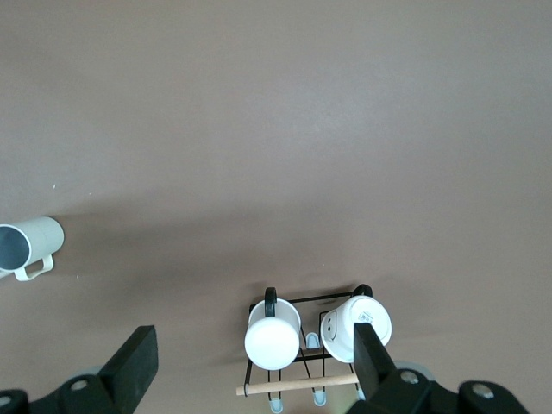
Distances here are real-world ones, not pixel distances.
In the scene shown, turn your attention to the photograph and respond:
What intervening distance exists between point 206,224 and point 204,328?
0.724ft

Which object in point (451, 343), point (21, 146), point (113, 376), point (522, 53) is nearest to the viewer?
point (113, 376)

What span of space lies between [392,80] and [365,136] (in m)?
0.110

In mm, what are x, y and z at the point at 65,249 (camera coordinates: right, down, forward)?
(-432, 84, 671)

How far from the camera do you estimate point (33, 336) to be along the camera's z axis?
27.73 inches

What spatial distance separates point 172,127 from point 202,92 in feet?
0.278

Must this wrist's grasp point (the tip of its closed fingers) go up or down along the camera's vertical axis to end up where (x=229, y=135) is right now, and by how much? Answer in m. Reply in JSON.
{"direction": "up", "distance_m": 0.196}

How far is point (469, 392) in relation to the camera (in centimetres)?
9.5

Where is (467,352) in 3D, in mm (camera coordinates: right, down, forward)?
(393, 299, 686)

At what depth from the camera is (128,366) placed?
0.121m

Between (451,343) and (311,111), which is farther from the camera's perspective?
(451,343)

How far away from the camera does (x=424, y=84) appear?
602 mm

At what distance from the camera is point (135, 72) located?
0.611 m

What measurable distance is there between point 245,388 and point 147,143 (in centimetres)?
46.5

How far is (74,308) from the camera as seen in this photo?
69.1 cm

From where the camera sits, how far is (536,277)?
656 millimetres

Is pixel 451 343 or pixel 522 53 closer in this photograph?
pixel 522 53

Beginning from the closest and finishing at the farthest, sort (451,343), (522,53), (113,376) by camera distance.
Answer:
1. (113,376)
2. (522,53)
3. (451,343)

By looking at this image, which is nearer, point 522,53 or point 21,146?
point 522,53

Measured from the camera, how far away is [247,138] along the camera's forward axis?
2.053 feet

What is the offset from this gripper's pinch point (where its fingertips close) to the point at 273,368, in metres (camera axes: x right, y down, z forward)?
(0.004, 0.198, 0.370)

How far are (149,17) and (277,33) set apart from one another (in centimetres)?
23.1

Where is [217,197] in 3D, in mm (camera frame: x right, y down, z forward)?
(-117, -22, 645)

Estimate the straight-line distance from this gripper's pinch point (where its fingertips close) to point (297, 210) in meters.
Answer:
0.488

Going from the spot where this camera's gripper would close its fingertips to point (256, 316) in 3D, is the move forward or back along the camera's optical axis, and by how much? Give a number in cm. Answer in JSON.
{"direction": "forward", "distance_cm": 40.3}

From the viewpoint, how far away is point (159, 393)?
0.719 metres

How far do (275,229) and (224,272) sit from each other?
0.136 m
